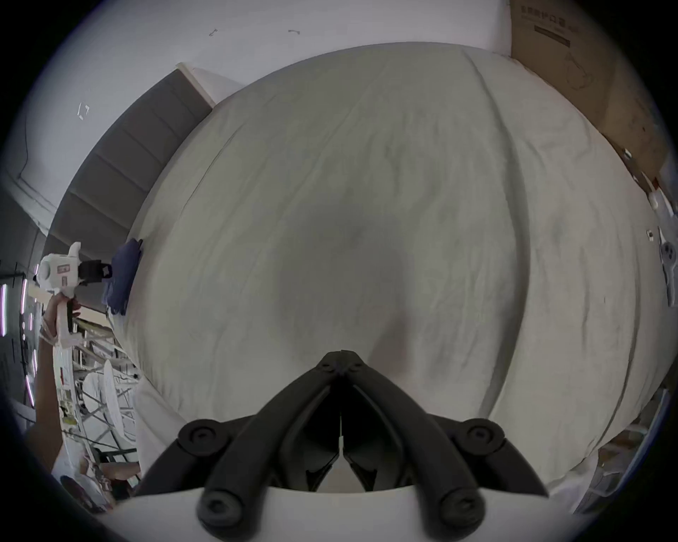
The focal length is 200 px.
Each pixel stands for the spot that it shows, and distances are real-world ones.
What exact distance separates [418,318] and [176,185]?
0.576m

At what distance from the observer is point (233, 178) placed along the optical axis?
0.256m

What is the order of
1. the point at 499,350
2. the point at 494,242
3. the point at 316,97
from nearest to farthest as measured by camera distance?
1. the point at 499,350
2. the point at 494,242
3. the point at 316,97

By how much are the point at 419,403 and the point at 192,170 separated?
1.874ft

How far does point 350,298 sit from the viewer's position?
14.6 cm

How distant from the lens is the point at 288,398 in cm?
6.2

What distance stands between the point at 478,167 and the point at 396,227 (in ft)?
0.373

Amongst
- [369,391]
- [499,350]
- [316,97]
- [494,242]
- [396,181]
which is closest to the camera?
[369,391]

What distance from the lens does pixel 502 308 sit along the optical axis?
0.110 meters

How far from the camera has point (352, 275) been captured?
5.98 inches

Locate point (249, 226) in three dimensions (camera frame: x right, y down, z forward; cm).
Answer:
(-9.9, -5.0, 20.5)

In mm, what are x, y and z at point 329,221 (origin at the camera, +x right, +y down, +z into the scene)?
(-8, -44, 175)

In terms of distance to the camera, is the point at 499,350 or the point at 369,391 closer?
the point at 369,391

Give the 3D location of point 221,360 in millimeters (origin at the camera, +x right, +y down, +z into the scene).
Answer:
(-115, 87, 161)

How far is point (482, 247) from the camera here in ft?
0.420

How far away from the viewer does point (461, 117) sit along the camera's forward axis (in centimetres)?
17.7

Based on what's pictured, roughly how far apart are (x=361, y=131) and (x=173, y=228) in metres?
0.350

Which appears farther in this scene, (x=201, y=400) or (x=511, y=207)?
(x=201, y=400)

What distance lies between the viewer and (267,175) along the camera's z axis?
229 mm

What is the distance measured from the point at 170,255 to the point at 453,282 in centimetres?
37.8

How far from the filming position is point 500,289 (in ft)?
0.375

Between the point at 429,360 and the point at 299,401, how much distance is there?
9.3 cm
